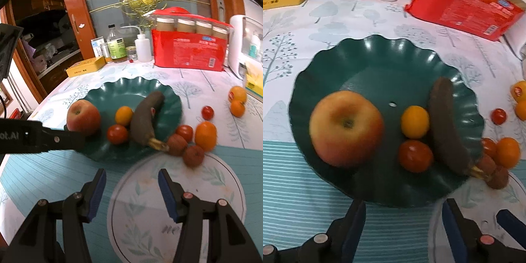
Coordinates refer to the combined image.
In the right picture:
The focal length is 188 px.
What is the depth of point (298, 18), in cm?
25.2
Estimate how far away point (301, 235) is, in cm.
15.4
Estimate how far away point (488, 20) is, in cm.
33.7
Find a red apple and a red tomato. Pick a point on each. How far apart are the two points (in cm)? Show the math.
Red apple: at (346, 129), depth ≈ 14.5 cm
Red tomato: at (415, 156), depth ≈ 18.6 cm
Offset across the image ≈ 6.2 cm
Depth offset = 18.6 - 14.5 = 4.1 cm
Total distance = √(offset across the image² + depth offset²) = √(6.2² + 4.1²) = 7.4 cm
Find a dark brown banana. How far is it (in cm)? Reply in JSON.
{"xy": [447, 128], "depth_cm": 20.1}
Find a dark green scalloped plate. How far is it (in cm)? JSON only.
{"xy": [378, 53], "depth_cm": 24.4}
